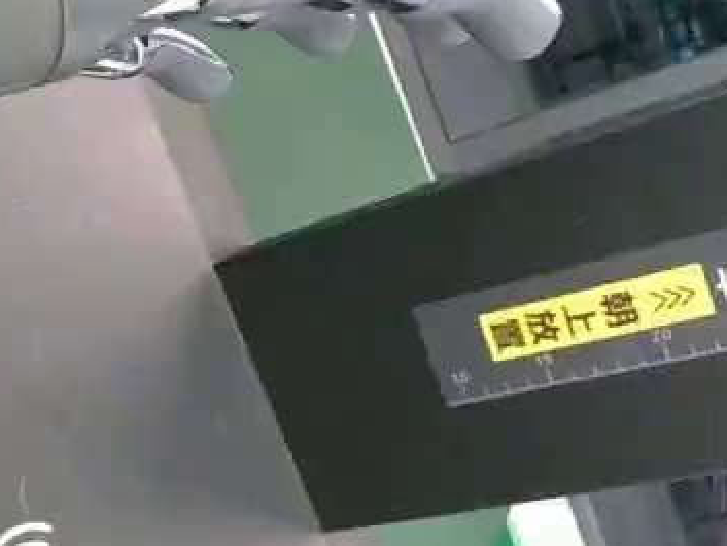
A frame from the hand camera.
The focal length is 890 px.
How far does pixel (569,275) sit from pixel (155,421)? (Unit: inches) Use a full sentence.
Going straight from pixel (155,421) to pixel (569,275) covers 7.2in.
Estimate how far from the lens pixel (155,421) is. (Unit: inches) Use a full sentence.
Measured from the camera, pixel (155,421) is 14.7in away.
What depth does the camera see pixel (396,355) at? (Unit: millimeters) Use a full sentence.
Pixel (396,355) is at a depth of 406mm.
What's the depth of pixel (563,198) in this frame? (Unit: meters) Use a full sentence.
Relative to the camera, pixel (563,198) sits at a depth of 0.355m.
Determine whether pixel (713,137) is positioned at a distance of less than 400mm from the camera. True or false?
true
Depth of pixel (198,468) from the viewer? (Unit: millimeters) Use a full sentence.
From the lens, pixel (198,468) is about 390mm away.
